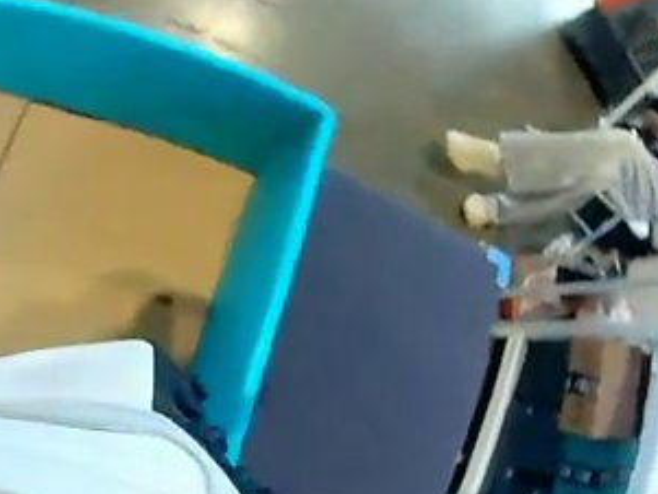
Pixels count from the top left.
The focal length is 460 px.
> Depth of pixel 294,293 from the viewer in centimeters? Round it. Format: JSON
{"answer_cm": 41}
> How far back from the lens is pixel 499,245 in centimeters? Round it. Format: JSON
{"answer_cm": 166}
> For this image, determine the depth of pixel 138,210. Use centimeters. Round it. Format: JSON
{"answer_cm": 35}
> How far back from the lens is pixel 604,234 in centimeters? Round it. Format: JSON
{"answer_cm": 187}
